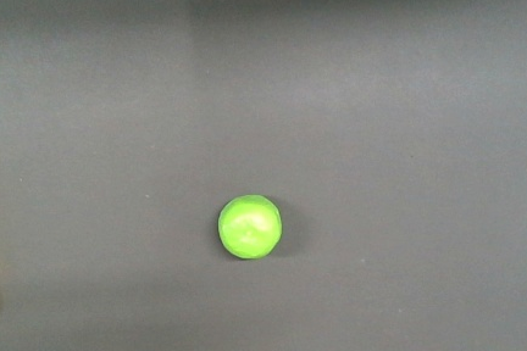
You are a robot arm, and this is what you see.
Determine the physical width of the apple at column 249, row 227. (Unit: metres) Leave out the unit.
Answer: 0.077
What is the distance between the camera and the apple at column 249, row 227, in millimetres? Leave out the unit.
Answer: 547
